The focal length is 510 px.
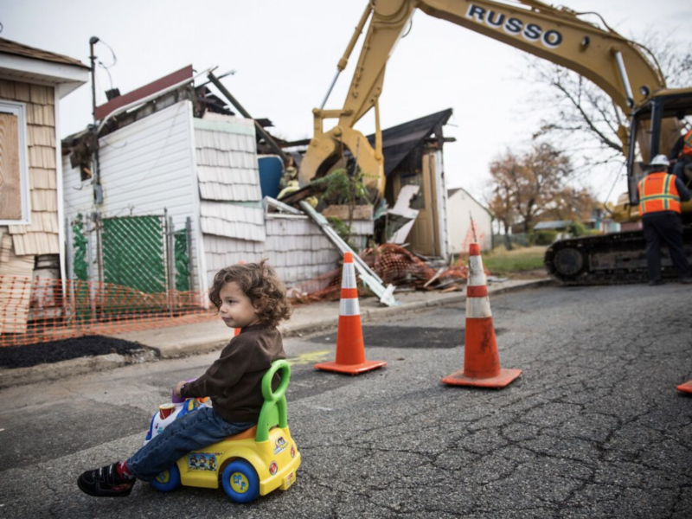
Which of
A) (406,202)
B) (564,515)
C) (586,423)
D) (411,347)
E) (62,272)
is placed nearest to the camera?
(564,515)

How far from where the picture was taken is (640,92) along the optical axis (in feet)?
31.3

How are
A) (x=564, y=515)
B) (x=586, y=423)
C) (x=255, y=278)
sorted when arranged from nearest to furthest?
1. (x=564, y=515)
2. (x=255, y=278)
3. (x=586, y=423)

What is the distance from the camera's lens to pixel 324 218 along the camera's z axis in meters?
11.0

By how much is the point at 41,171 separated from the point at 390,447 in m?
6.70

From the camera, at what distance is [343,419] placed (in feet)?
10.8

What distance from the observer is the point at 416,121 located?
15469mm

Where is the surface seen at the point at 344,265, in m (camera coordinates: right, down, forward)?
(-0.01, 0.06, 4.66)

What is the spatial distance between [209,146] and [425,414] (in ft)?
23.9

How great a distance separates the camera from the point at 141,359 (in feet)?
18.4

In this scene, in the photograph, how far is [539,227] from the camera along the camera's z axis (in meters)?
55.3

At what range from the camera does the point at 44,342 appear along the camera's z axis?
5785mm

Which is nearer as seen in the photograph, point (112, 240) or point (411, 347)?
point (411, 347)

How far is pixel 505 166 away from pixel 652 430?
5017cm

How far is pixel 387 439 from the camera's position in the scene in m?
2.87

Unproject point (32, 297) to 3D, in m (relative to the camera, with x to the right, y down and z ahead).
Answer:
(-4.31, 0.53, 7.01)

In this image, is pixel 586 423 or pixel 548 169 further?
pixel 548 169

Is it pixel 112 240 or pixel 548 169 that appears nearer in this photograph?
pixel 112 240

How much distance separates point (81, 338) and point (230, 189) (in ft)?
13.5

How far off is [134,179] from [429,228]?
25.8 feet

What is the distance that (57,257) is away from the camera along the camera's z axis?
24.0 ft

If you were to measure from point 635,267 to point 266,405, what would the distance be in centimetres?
1063

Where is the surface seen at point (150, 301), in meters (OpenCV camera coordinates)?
(-3.37, 0.73, 8.81)
